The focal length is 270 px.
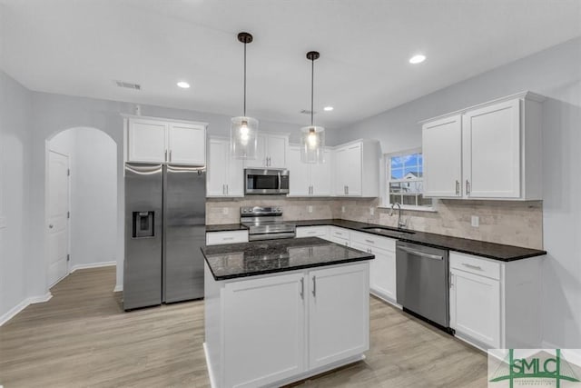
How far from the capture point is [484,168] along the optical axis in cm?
261

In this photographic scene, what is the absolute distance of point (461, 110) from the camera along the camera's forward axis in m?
2.76

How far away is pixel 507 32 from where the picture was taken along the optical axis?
7.23 ft

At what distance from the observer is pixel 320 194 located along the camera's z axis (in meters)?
4.99

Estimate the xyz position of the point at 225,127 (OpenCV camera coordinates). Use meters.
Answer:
(-1.10, -1.13, 4.53)

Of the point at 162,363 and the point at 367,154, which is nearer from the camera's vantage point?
the point at 162,363

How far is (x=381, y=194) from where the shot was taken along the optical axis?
4406 mm

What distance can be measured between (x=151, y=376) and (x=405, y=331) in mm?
2417

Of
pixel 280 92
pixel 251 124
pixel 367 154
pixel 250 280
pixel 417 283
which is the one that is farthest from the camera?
pixel 367 154

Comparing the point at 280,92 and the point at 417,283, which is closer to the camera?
the point at 417,283

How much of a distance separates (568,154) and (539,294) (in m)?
1.29

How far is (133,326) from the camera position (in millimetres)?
2949

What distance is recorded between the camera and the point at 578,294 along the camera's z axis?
225cm

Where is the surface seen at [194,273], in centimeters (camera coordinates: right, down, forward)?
(-132, 109, 366)

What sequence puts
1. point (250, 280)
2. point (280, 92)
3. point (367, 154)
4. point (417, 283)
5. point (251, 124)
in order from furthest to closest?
point (367, 154) > point (280, 92) > point (417, 283) > point (251, 124) > point (250, 280)

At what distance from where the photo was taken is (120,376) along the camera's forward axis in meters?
2.13

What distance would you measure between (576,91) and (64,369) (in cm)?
491

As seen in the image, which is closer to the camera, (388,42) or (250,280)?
(250,280)

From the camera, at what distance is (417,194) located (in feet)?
12.7

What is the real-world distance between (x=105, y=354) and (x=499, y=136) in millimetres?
4131

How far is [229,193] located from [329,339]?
2.77m

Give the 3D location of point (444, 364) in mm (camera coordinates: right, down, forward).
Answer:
(1304, 1447, 2256)

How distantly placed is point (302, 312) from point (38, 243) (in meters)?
3.75
